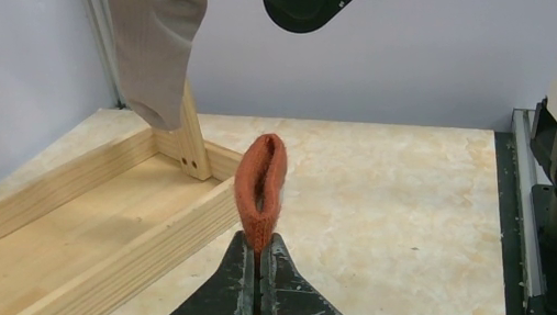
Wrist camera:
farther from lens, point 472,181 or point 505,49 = Point 505,49
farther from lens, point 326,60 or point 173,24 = Point 326,60
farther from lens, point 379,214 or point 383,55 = Point 383,55
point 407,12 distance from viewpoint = 72 cm
